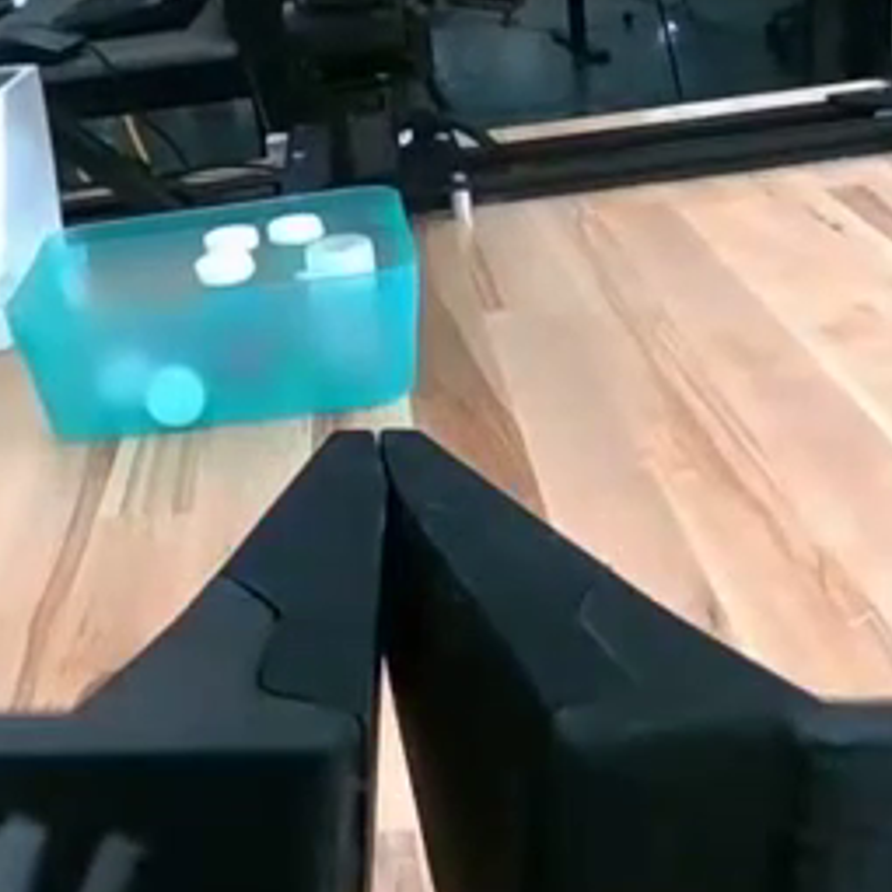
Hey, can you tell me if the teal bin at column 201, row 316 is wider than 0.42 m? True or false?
False
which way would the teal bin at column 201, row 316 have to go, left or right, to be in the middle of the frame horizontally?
right
